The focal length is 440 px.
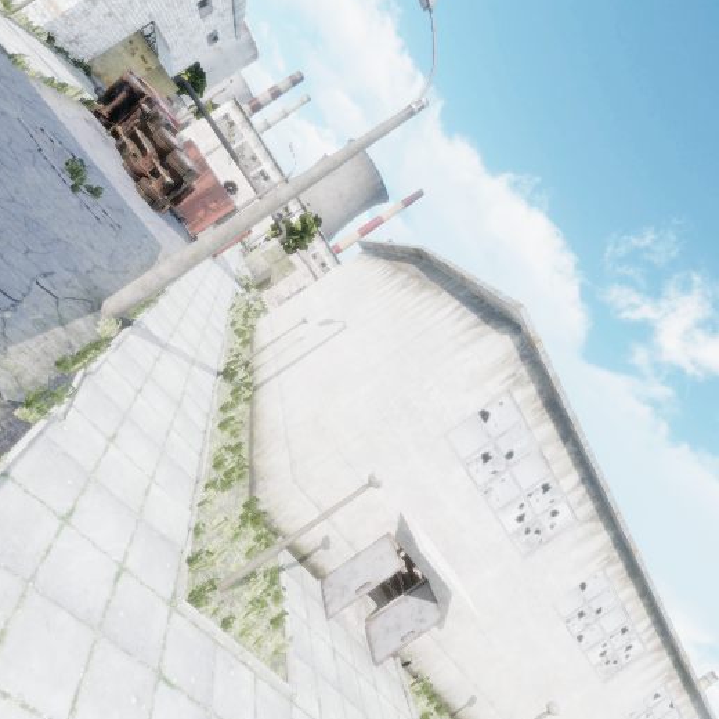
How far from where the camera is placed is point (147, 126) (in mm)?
22325

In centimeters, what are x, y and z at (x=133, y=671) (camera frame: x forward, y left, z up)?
(544, 267, -367)

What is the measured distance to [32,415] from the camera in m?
6.17

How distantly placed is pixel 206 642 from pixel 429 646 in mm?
9550

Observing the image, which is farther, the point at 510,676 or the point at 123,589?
the point at 510,676

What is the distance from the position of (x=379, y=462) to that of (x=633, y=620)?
40.7 ft

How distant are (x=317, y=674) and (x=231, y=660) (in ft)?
9.49

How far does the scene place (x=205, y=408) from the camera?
12.2 metres

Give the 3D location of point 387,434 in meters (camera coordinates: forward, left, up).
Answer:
(10.99, -0.71, -1.84)

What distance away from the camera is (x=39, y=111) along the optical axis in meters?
14.7

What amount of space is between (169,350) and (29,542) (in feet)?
25.4

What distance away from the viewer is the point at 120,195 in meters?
17.6

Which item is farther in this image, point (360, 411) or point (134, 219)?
point (134, 219)

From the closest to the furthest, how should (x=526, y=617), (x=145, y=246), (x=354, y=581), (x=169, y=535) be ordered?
(x=169, y=535), (x=354, y=581), (x=526, y=617), (x=145, y=246)

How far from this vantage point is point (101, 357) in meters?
8.68

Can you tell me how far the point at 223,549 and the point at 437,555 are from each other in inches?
240

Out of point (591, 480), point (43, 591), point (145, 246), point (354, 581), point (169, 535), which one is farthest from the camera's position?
point (145, 246)

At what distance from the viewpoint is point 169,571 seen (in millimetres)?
7030

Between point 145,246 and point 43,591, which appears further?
point 145,246

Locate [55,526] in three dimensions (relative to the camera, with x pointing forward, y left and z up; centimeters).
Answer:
(565, 376, -206)

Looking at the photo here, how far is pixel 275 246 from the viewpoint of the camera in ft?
123

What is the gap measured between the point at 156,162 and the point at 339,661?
21791 millimetres

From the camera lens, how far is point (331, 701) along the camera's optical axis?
9045mm
